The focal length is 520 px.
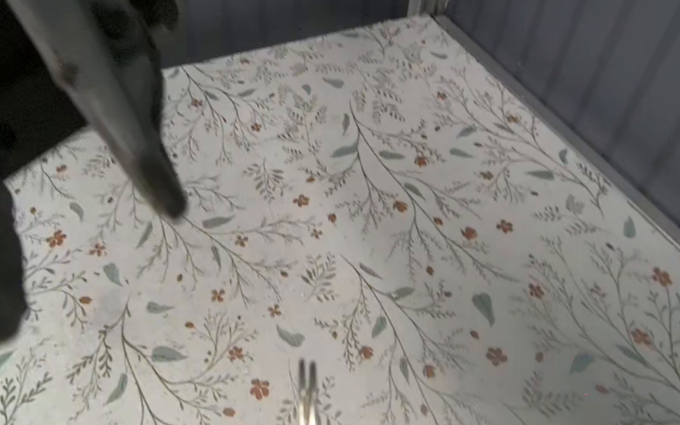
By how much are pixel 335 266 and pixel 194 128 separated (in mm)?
255

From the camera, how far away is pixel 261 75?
704 millimetres

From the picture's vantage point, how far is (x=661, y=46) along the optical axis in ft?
1.825

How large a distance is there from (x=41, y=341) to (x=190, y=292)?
12.9 cm

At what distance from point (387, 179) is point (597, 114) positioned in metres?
0.282

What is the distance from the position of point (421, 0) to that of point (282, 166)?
44.8 centimetres

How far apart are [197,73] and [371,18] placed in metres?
0.321

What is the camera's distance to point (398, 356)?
45.3 cm

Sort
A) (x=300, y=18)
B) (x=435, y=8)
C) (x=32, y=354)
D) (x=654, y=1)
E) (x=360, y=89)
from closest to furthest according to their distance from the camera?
(x=32, y=354) < (x=654, y=1) < (x=360, y=89) < (x=300, y=18) < (x=435, y=8)

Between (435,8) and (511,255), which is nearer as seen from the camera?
(511,255)

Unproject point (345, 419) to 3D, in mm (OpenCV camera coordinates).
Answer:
(2, 150, 417)

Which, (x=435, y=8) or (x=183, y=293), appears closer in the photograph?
(x=183, y=293)

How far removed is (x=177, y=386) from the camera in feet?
1.383

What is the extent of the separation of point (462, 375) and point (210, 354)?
0.211m

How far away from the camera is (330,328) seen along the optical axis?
465 mm

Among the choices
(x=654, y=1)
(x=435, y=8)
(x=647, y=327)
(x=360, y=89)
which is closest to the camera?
(x=647, y=327)

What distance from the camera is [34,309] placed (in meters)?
0.455

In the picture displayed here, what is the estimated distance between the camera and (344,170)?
59.4 cm

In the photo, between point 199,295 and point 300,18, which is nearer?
point 199,295

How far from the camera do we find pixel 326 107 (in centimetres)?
66.4

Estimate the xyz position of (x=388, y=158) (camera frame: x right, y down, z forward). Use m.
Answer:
(0.054, -0.061, 0.611)

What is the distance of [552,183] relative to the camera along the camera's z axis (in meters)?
0.598

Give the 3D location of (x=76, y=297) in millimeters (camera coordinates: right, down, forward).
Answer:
(-242, 72, 467)
